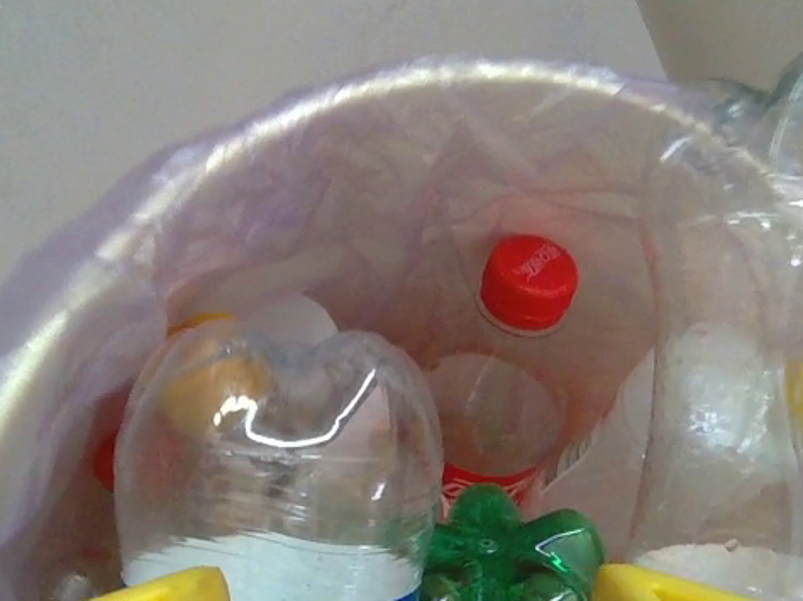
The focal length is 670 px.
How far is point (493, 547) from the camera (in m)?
0.16
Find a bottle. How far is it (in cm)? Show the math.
Pixel: (293, 485)
Endpoints: (120, 533), (424, 555)
Size in pixels = √((424 − 120)² + (555 − 533)²) = 305 px
Real size ≈ 5.5 cm
Distance = focal length × real size / size in pixels = 670 × 5.5 / 305 = 12.1 cm
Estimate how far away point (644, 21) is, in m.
0.72
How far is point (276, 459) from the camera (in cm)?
11.3
